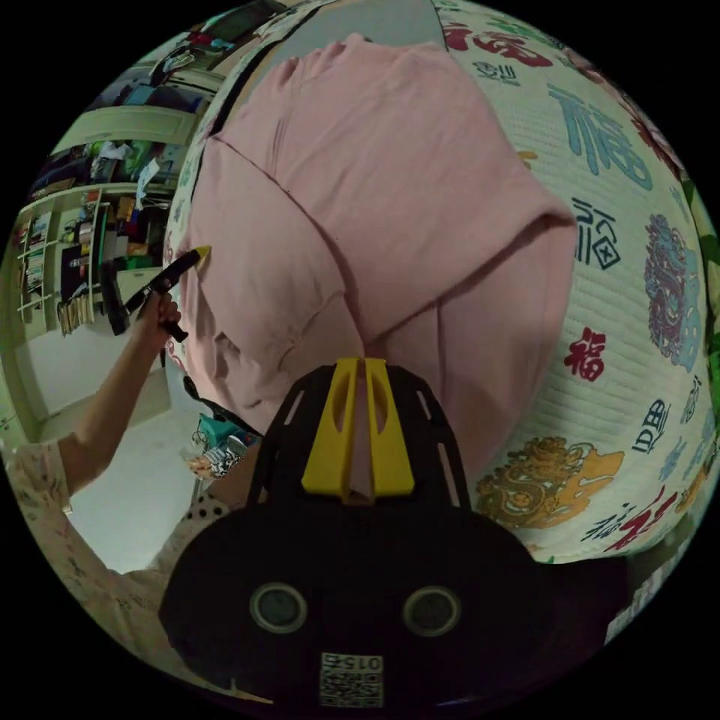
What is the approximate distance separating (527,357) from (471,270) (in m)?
0.086

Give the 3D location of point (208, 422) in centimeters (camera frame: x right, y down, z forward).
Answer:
(-100.2, 37.3, 116.5)

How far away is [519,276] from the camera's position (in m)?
0.129

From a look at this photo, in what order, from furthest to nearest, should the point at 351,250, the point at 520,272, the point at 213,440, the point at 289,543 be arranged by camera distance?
the point at 213,440 > the point at 351,250 > the point at 520,272 > the point at 289,543

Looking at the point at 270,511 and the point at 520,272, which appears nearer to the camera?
the point at 270,511

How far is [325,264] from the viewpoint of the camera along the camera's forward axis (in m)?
0.179

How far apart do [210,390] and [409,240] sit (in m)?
0.445

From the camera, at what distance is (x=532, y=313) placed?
5.20 inches

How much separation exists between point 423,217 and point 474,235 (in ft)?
0.145

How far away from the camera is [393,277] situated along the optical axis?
17.1cm

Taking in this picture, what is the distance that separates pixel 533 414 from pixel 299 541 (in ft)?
0.675

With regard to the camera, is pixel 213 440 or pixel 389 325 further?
pixel 213 440

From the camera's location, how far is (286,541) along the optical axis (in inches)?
1.59

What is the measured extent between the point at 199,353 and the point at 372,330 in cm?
37.2

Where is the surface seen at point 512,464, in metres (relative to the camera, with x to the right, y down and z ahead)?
(0.158, 0.101, 0.170)

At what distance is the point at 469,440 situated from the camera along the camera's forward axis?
187mm

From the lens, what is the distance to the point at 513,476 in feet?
0.562

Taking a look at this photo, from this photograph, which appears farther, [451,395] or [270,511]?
[451,395]

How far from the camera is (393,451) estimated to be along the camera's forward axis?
2.72 inches

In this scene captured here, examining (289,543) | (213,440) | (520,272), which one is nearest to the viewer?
(289,543)

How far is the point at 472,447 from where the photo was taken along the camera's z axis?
0.615 ft

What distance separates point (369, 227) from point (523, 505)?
338mm

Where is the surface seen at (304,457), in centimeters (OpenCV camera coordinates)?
(-1.9, 3.1, 6.7)
